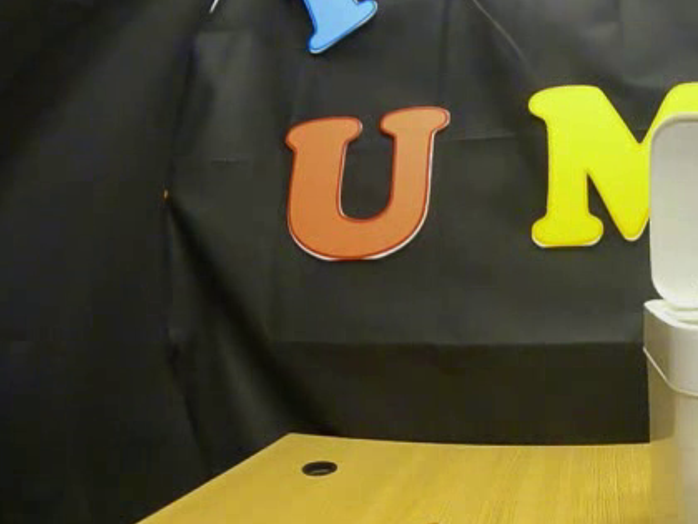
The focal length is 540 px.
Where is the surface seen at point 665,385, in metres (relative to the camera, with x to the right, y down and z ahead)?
(0.192, 0.088, 0.277)

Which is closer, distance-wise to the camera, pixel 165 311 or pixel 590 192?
pixel 590 192

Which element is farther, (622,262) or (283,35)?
(283,35)

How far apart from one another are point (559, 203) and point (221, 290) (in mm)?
609

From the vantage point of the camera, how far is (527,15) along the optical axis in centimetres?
80.3

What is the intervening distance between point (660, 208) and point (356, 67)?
2.288 ft

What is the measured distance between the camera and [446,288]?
810 mm

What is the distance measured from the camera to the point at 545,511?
502 mm

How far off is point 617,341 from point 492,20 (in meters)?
0.656

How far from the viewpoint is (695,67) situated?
673 mm

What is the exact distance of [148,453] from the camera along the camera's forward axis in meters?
0.893

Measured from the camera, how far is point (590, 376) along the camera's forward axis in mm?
693

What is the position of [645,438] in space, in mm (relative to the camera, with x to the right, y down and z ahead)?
(419, 300, 650)

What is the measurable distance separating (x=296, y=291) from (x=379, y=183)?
0.804ft

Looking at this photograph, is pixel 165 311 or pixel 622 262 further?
pixel 165 311

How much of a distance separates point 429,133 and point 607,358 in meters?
0.498

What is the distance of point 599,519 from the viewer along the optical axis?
0.458 m

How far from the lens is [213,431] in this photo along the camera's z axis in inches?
38.69

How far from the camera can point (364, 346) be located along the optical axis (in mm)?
855

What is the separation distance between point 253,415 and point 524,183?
66.5cm

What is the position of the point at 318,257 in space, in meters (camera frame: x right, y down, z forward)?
(-0.053, -0.010, 0.908)
